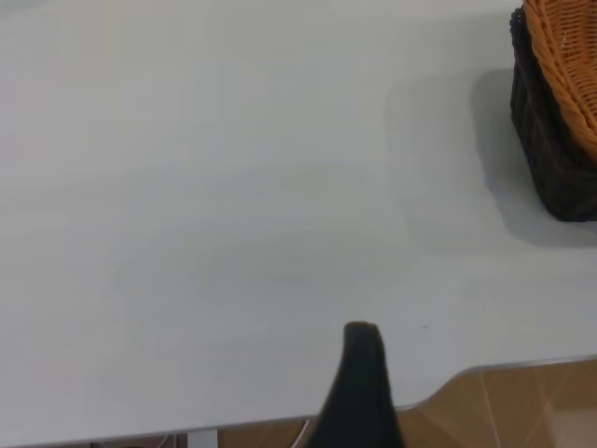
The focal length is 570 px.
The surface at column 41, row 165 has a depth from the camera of 56.2 centimeters.
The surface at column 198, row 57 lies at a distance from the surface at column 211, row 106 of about 6.8 centimeters.
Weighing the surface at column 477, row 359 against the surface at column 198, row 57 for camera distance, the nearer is the surface at column 477, row 359.
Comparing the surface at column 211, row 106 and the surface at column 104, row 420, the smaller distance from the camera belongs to the surface at column 104, row 420.
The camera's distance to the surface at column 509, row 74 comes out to 60.5 centimeters.
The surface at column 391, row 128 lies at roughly 57.8 centimeters from the camera.
